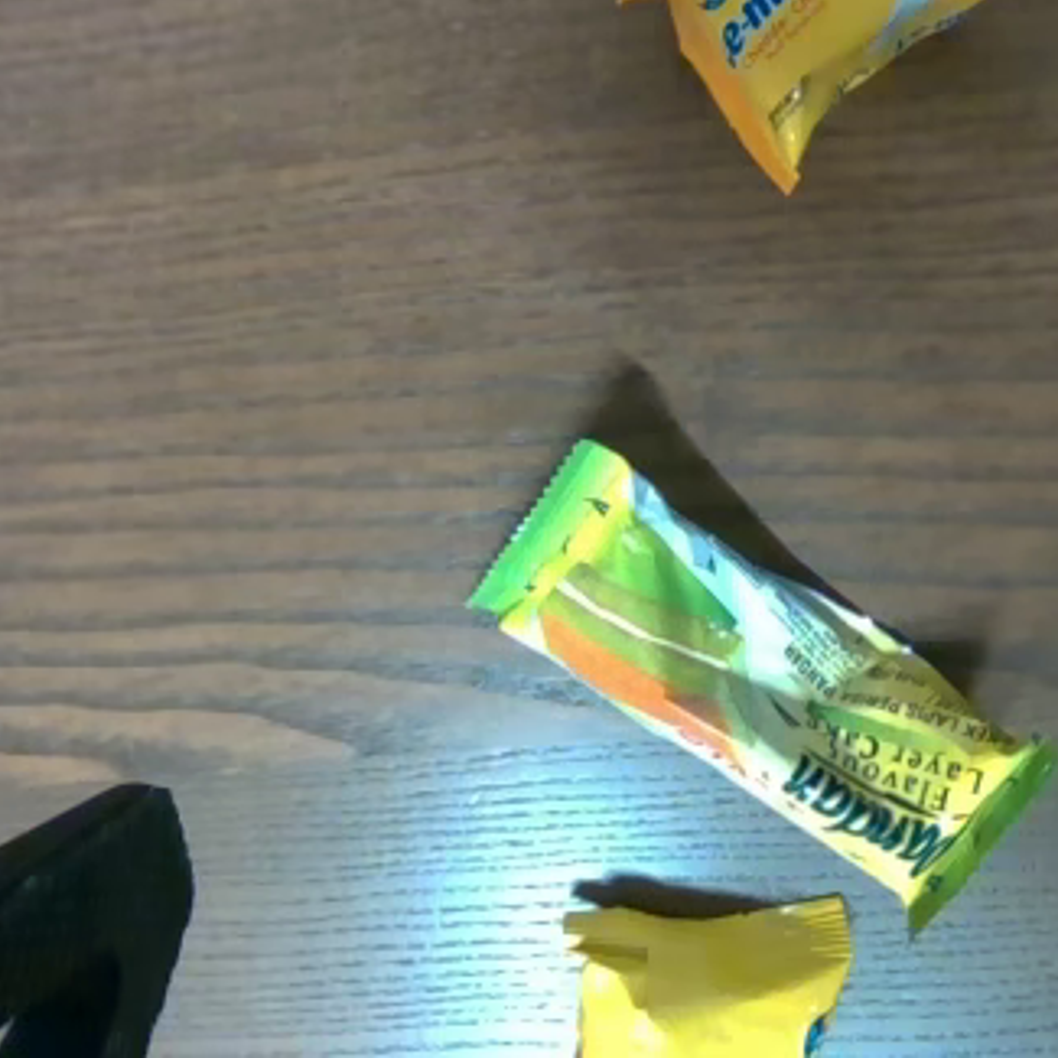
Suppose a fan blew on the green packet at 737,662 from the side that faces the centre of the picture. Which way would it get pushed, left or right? right
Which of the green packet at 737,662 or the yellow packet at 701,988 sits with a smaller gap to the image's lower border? the yellow packet
